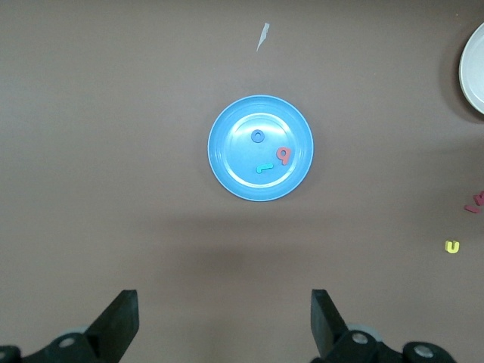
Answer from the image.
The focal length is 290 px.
Quick one: gripper-relative move to the blue plate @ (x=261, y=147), all three components (cm)? Roughly is fine. Right 4 cm, up 10 cm, forward 41 cm.
